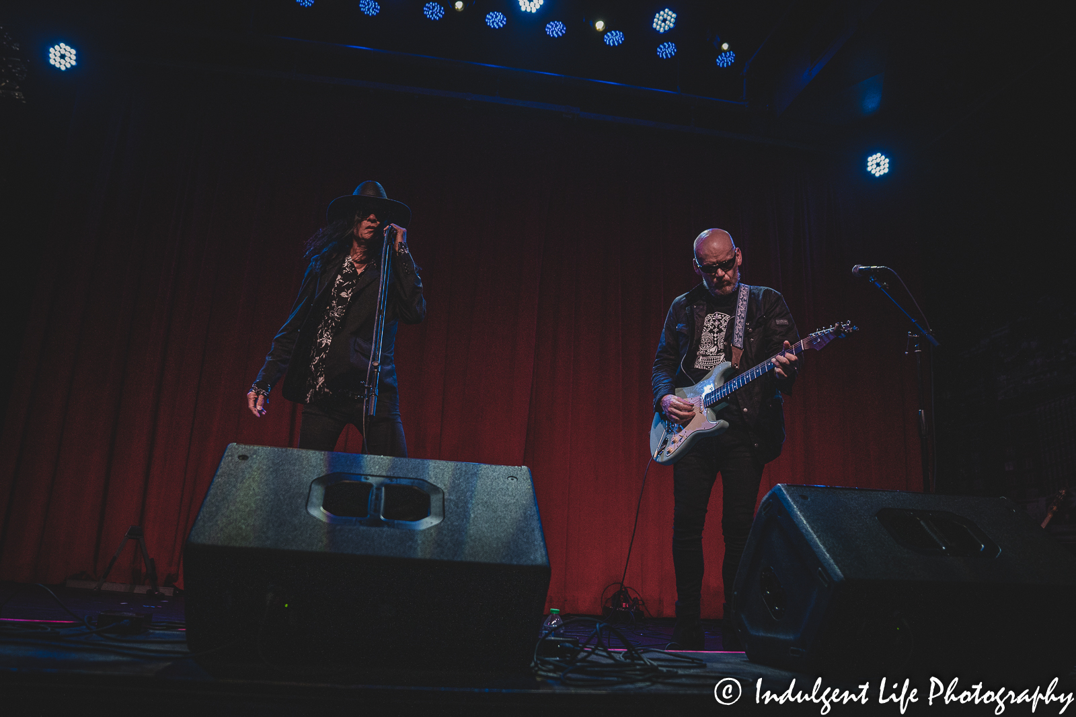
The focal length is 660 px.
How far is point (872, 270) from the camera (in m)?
3.375
